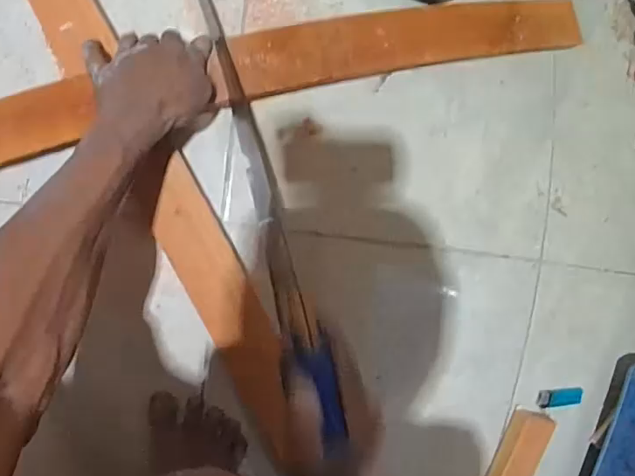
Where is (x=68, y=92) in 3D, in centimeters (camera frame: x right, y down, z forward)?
(-22.9, -13.9, 45.2)

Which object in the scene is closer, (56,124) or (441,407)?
(56,124)

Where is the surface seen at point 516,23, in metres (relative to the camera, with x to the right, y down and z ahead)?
(0.247, -0.247, 0.570)

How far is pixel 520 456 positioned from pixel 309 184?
0.441m

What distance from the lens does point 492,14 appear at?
0.556 meters

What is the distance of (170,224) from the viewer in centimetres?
50.4

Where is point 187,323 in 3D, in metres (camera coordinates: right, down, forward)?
(-0.138, 0.091, 0.556)

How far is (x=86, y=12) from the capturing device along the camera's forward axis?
47.0 cm

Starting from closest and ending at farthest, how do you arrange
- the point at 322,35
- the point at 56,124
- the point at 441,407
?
the point at 56,124 → the point at 322,35 → the point at 441,407

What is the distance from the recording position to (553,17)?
586 millimetres

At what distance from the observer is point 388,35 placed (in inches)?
20.46

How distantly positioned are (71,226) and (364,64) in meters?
0.340

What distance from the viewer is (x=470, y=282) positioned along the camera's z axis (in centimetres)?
62.6

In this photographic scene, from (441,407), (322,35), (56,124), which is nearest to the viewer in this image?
(56,124)

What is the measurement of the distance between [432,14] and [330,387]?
39.1 centimetres

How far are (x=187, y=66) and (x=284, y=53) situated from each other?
10.4 centimetres

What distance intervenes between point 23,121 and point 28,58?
0.109m

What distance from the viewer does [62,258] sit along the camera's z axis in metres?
0.289

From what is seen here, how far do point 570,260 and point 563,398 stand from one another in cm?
18.6

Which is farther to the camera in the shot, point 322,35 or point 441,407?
point 441,407

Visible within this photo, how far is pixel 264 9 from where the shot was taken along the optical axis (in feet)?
1.785

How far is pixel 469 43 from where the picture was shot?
553mm
